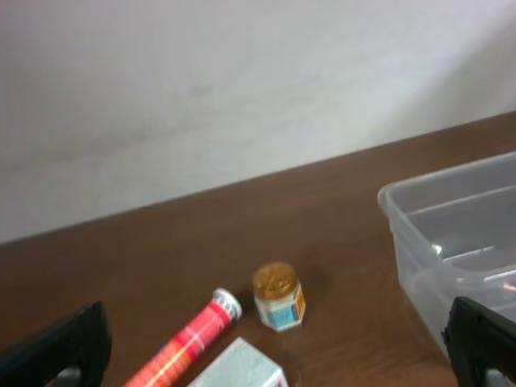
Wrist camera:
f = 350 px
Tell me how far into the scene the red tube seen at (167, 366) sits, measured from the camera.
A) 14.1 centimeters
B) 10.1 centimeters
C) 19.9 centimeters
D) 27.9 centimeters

D)

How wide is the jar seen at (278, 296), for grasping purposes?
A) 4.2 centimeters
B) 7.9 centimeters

A)

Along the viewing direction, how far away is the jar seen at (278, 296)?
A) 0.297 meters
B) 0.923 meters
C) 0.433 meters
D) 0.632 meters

A)

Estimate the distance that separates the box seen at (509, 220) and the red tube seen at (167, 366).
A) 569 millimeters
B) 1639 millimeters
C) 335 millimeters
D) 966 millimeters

C)

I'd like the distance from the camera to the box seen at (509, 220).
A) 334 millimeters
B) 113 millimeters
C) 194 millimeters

A)

